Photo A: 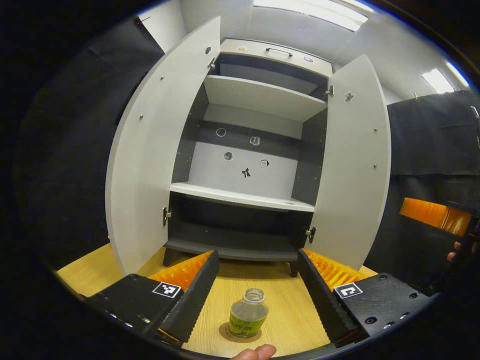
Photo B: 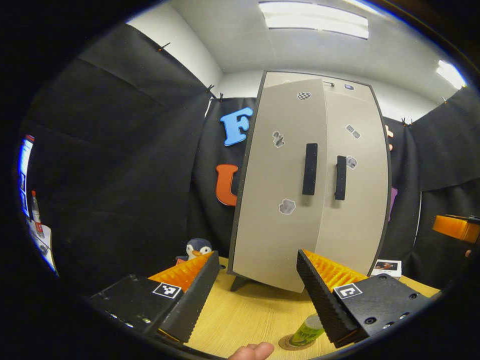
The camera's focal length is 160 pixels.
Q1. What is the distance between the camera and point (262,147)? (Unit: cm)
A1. 47.9

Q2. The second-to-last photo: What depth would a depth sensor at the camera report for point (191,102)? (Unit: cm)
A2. 40.7

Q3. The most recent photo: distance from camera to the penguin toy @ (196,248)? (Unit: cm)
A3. 55.1

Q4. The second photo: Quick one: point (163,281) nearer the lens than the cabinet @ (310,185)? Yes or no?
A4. Yes

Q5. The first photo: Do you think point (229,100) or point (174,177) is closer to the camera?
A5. point (174,177)

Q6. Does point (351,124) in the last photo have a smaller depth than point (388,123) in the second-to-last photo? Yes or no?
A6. No

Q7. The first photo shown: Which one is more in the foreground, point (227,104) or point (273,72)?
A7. point (273,72)

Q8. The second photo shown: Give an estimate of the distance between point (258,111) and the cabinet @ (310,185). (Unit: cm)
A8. 36.3

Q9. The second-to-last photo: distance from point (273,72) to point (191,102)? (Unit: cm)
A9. 39.4

